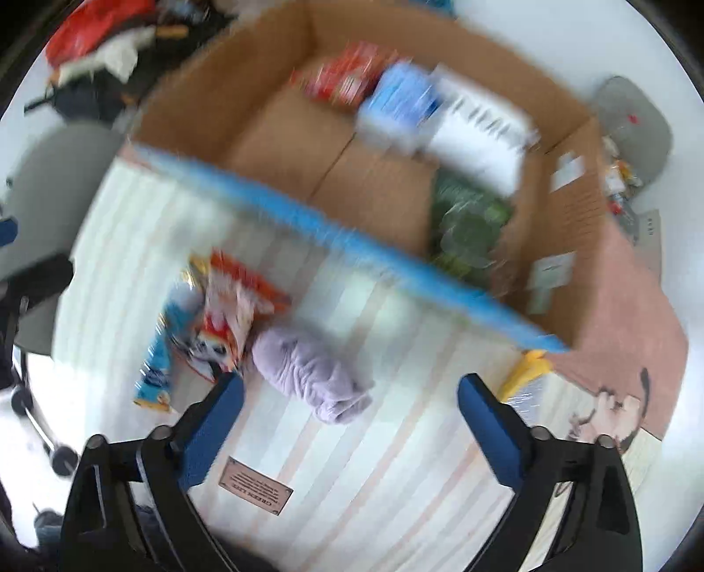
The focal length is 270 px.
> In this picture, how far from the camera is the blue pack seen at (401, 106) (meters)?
0.193 m
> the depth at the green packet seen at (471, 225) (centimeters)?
17.7 cm
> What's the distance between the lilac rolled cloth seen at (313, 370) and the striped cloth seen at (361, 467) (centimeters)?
11.5 cm
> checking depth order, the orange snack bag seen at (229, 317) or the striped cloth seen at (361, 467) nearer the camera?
the orange snack bag
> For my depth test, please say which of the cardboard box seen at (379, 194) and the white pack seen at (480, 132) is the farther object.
the cardboard box
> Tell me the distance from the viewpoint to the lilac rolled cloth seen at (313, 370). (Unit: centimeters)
18.7 cm
